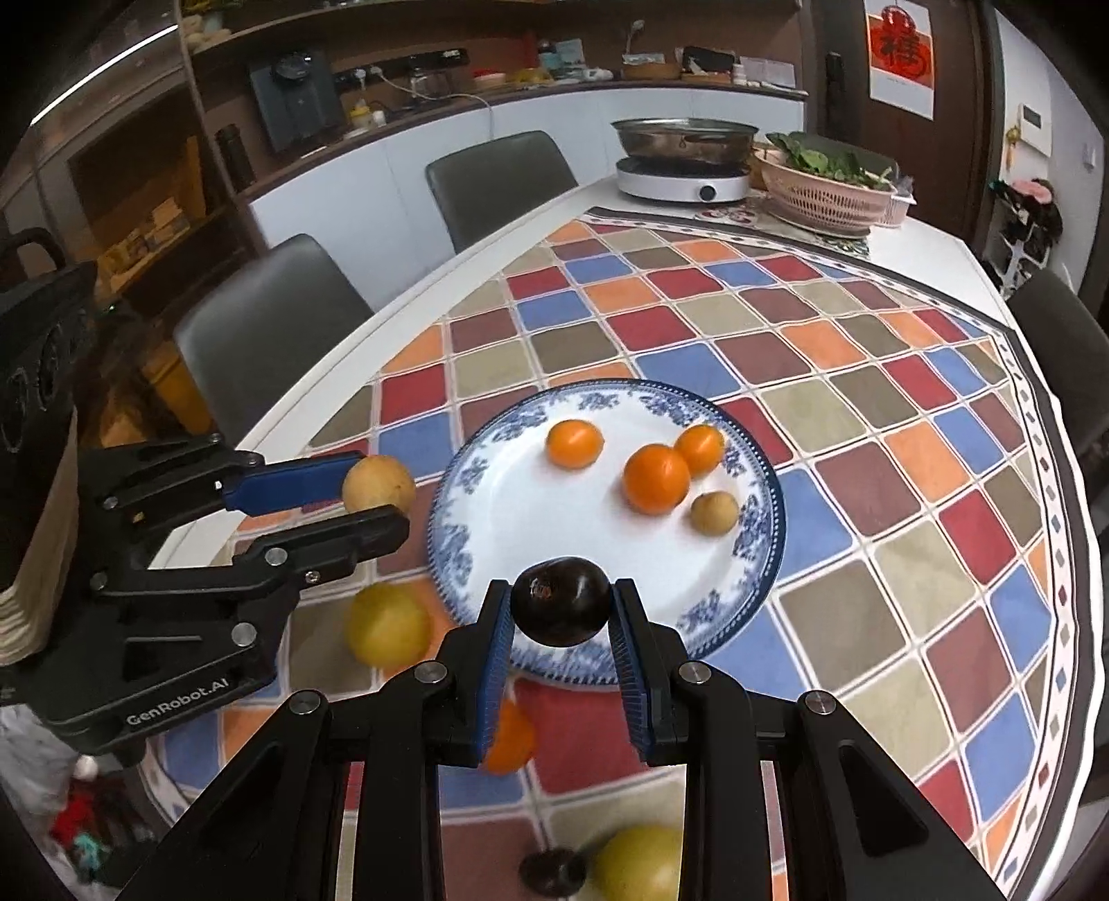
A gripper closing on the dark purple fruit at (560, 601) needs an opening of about 1.0 inches.
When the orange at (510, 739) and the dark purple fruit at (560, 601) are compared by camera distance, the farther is the orange.
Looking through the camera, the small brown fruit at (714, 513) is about 8.9 inches away.
